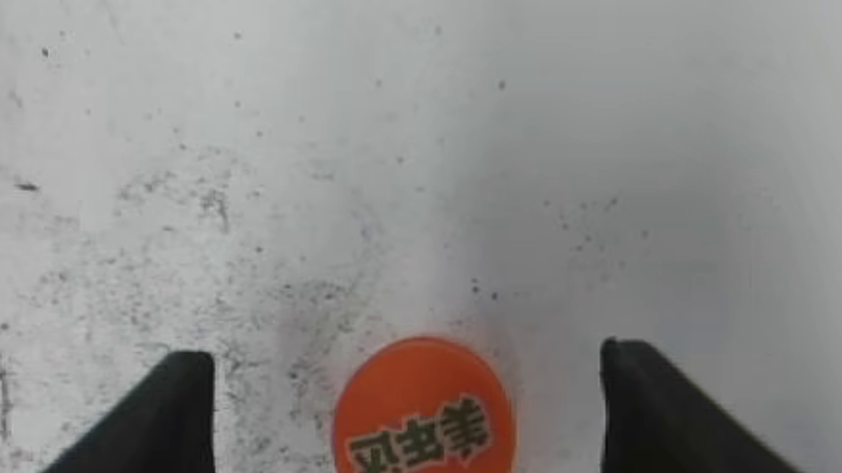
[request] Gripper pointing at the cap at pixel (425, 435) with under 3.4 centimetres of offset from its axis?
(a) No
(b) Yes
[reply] (b)
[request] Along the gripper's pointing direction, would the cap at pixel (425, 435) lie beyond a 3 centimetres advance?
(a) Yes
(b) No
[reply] (b)
